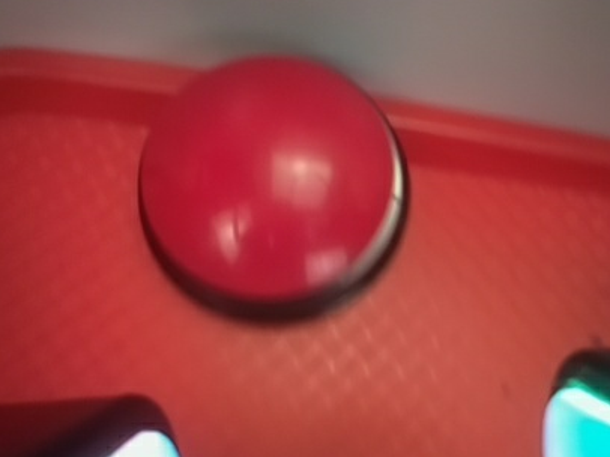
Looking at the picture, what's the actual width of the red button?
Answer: It's about 7.3 centimetres across.
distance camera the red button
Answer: The depth is 12.8 centimetres.
